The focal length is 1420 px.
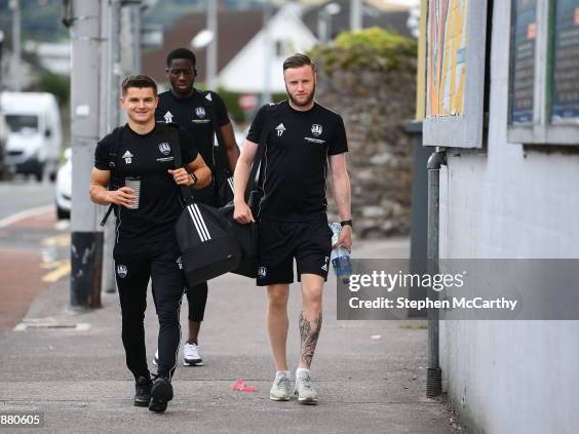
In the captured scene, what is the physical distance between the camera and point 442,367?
7955 millimetres

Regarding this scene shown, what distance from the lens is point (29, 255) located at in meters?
17.9

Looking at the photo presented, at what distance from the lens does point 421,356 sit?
9.58 m

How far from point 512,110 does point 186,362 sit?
407 centimetres

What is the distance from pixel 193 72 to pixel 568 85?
450 cm

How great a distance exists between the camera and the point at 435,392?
26.2 feet

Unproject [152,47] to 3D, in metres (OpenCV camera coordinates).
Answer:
(-1.72, -2.13, 17.85)

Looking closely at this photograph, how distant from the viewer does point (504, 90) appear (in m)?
5.98

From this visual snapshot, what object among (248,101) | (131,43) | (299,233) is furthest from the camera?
(248,101)

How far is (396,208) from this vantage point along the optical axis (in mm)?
18400

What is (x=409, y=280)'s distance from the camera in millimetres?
9693

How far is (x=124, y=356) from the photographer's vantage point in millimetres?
9618

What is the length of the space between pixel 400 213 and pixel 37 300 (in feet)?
21.5

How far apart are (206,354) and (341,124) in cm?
261

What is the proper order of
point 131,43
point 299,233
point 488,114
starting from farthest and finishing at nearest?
point 131,43, point 299,233, point 488,114

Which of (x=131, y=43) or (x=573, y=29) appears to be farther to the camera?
(x=131, y=43)

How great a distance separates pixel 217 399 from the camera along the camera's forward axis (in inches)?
313

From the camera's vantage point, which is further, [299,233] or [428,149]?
[428,149]

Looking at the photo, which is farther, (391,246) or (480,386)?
(391,246)

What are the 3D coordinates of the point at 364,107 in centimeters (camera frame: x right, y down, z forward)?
(96, -140, 1810)

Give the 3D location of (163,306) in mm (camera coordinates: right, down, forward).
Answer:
(-662, 470, 7480)

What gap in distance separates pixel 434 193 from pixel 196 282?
1.50 meters

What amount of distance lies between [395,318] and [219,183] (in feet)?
9.47
